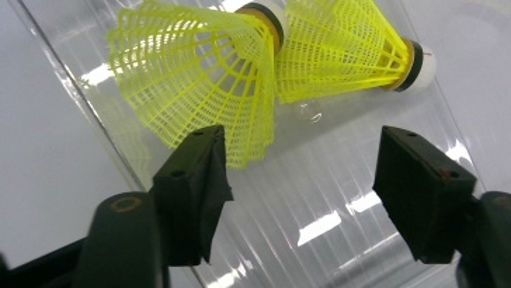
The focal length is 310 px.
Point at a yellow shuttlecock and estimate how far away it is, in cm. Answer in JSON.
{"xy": [344, 54], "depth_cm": 12.4}
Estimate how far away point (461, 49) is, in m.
0.18
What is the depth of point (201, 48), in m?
0.14
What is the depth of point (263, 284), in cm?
18.2
